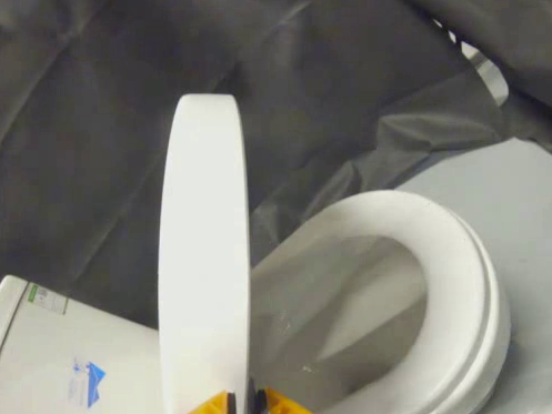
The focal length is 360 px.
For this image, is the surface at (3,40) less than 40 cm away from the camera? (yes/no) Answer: No.
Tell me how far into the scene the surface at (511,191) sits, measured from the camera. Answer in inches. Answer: About 26.5 in.
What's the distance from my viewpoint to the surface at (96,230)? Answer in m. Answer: About 0.959 m.
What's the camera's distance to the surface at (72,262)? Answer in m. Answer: About 0.973 m.
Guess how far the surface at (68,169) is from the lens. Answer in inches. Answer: About 33.3 in.
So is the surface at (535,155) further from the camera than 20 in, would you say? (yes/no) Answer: Yes.
